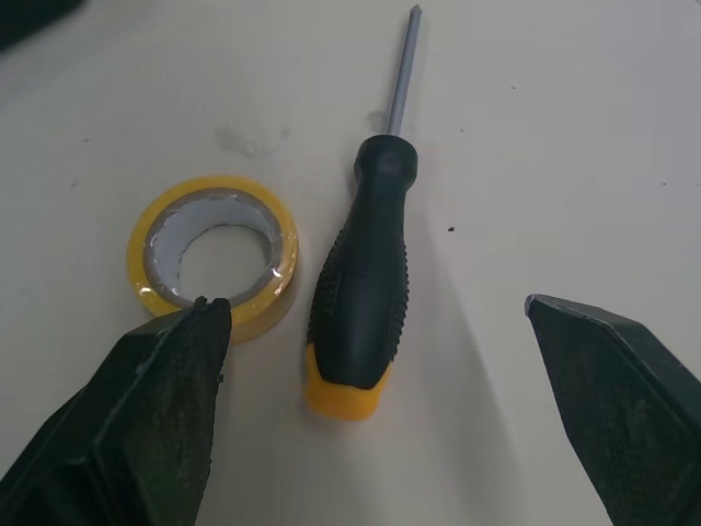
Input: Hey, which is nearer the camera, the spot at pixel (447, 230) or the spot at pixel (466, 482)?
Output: The nearer one is the spot at pixel (466, 482).
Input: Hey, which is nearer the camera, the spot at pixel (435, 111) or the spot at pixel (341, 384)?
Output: The nearer one is the spot at pixel (341, 384).
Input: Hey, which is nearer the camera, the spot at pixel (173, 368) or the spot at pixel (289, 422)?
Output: The nearer one is the spot at pixel (173, 368).
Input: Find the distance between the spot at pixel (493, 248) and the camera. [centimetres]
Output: About 13.7 centimeters from the camera.
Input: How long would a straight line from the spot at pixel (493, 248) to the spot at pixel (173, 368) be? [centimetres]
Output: Somewhere around 10.3 centimeters.
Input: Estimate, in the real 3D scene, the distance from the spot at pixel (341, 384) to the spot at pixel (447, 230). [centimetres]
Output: Approximately 6.4 centimeters.
